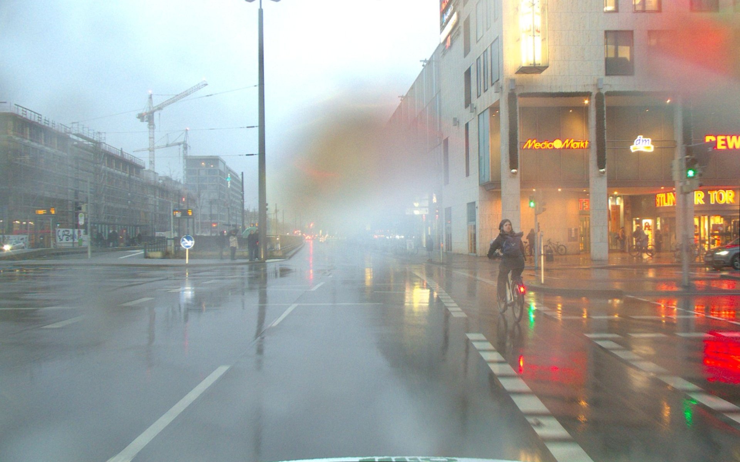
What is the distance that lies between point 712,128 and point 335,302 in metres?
35.5

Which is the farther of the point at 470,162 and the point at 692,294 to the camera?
the point at 470,162

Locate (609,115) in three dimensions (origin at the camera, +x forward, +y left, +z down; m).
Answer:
(39.56, -14.85, -6.77)

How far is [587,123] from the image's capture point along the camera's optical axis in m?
39.3

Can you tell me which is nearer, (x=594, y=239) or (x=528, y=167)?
(x=594, y=239)

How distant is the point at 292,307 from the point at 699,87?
32991mm

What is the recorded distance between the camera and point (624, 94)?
36.4 meters

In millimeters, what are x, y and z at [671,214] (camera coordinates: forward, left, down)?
(44036, -20914, -887)

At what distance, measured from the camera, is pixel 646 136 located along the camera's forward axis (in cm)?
3949

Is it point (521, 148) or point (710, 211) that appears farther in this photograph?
point (710, 211)

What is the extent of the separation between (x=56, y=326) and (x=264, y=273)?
25687 mm

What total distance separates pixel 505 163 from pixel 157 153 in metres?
19.1

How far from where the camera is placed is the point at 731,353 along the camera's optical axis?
783cm

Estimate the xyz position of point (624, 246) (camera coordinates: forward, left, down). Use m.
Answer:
(45.50, -18.19, 1.39)

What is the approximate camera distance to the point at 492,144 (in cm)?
3937

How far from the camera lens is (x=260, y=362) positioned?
728cm

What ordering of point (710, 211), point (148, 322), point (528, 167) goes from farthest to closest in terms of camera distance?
point (710, 211)
point (528, 167)
point (148, 322)

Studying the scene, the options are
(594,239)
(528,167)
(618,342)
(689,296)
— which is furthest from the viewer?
(528,167)

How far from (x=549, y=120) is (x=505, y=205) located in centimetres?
702

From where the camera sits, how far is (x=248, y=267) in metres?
30.0

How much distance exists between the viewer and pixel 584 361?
7.38m

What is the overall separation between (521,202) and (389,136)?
47.2 ft

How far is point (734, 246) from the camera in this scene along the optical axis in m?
25.0
